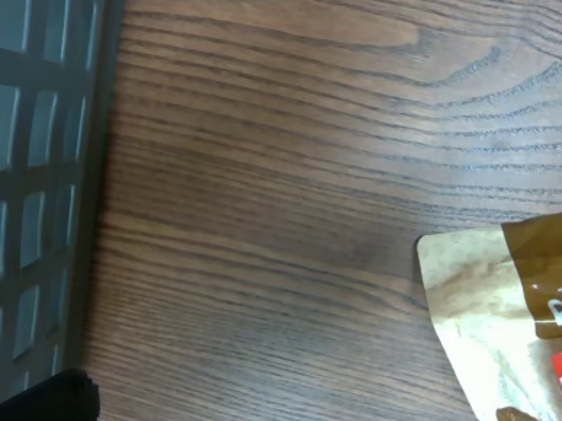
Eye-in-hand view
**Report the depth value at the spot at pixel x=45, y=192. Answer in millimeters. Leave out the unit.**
193

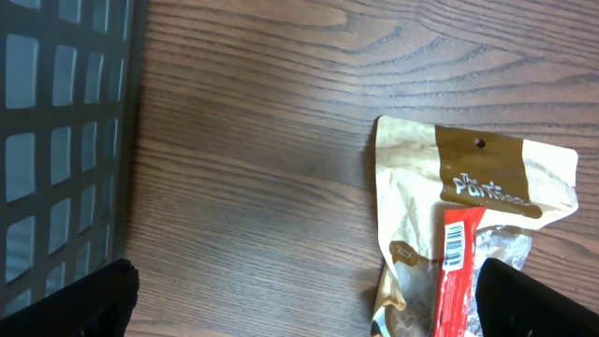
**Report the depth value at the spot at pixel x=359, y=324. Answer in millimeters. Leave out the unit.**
271

